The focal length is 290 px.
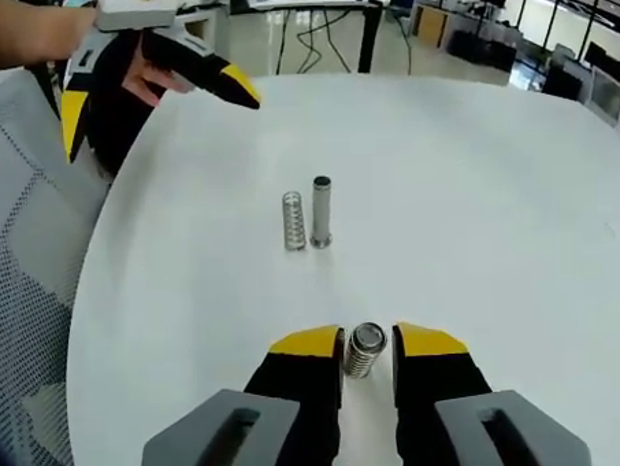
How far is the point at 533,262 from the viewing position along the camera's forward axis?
0.655ft

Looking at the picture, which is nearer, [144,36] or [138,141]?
[144,36]

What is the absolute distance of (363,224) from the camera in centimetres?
23.4

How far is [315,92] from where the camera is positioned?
0.422 metres

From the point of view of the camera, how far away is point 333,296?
0.190 metres

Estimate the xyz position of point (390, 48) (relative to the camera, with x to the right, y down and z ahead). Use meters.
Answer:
(1.017, -2.480, 3.234)

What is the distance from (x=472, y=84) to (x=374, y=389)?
649mm

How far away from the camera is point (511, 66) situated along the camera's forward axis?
3283 millimetres

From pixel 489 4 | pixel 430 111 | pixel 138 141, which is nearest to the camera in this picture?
pixel 138 141

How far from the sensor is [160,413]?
0.132 meters

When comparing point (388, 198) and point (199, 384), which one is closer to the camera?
point (199, 384)

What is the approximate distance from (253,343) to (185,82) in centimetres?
23.7

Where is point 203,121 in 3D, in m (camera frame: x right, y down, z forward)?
(-0.150, -0.146, 0.357)

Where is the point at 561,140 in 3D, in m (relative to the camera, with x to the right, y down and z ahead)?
(0.469, -0.165, 0.372)

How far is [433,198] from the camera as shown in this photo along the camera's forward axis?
25.6 centimetres

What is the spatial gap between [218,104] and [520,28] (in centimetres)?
583.9

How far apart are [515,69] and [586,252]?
16.895 ft

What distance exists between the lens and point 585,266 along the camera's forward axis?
0.189m

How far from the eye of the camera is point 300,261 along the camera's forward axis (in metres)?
0.210

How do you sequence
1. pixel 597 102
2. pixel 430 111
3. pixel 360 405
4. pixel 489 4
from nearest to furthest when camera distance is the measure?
pixel 360 405 < pixel 430 111 < pixel 597 102 < pixel 489 4

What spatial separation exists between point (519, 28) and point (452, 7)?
54.80 inches

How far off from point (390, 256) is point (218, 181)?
17.4cm
